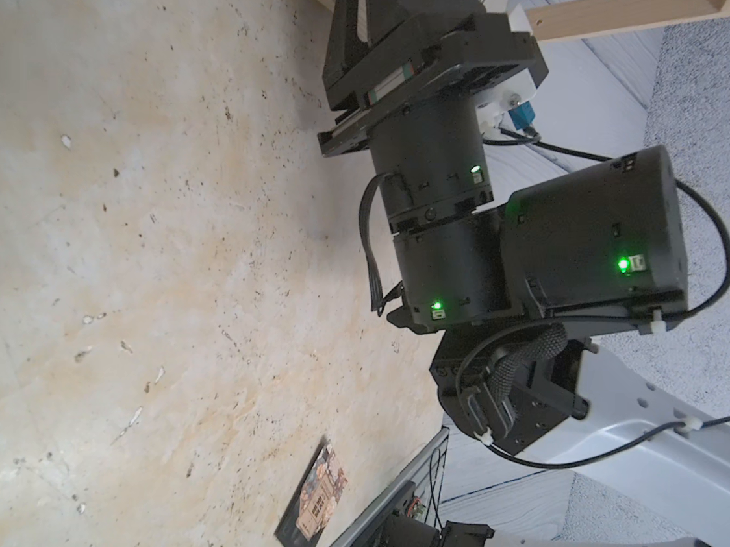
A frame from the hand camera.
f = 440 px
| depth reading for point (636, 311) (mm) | 215 |
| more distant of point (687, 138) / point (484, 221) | point (687, 138) |
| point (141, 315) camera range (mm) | 187 |
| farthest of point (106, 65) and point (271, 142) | point (271, 142) |
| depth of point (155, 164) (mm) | 189 |
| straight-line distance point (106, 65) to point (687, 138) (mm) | 765 |
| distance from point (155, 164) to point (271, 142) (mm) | 88 |
